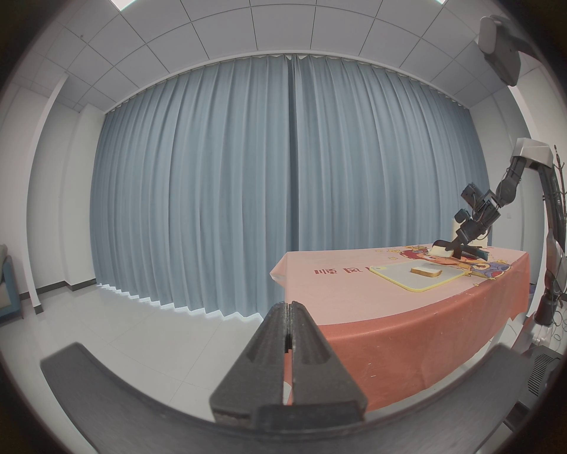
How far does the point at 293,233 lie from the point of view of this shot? 1.26 m
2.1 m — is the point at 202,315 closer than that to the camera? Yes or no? yes
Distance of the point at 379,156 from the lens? 1.21 m
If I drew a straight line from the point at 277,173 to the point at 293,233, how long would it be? 0.51 m
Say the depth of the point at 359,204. 1.26 m
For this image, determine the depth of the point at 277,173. 1.22 m
